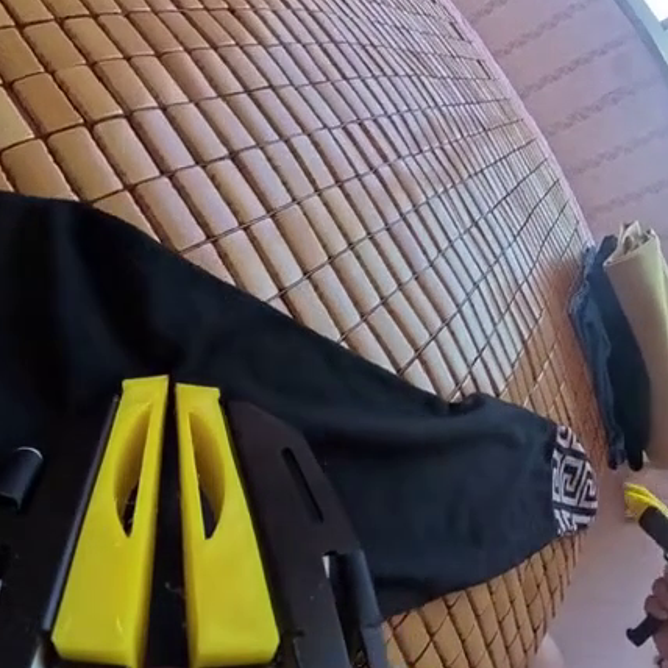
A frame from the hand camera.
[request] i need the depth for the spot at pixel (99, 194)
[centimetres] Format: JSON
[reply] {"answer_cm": 16.5}
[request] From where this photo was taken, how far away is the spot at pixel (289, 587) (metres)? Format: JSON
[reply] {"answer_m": 0.066}
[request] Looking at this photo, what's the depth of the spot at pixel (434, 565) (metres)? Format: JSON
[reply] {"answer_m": 0.233}
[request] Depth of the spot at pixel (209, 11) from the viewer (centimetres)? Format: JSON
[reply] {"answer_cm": 25.4}
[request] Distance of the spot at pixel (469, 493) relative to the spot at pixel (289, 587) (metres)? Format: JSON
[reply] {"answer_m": 0.232}
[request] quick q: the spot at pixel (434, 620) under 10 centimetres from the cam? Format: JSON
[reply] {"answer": false}
